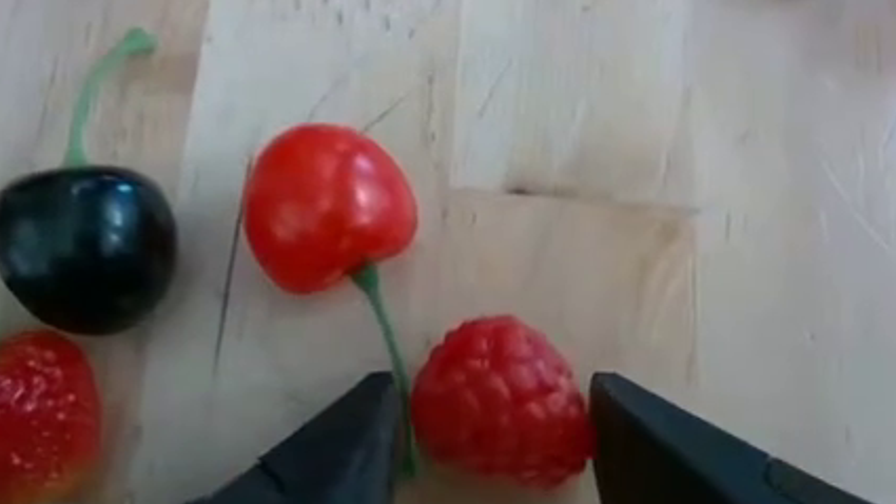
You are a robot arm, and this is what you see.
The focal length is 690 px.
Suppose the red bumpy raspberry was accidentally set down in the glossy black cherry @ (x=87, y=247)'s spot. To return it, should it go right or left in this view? right
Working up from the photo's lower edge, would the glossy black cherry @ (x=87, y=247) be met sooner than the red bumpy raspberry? no
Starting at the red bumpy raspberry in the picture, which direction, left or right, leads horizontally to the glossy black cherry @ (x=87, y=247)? left
